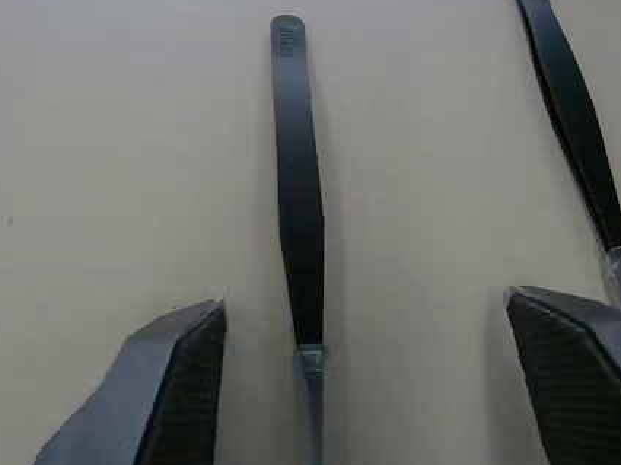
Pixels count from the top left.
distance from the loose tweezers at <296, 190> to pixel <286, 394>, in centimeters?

3.9 centimeters

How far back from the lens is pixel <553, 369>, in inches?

3.2 inches

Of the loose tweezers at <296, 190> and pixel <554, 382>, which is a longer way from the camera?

the loose tweezers at <296, 190>

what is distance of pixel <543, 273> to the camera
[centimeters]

11.3 centimeters

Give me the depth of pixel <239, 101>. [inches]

4.9 inches

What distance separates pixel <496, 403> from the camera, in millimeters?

100 millimeters

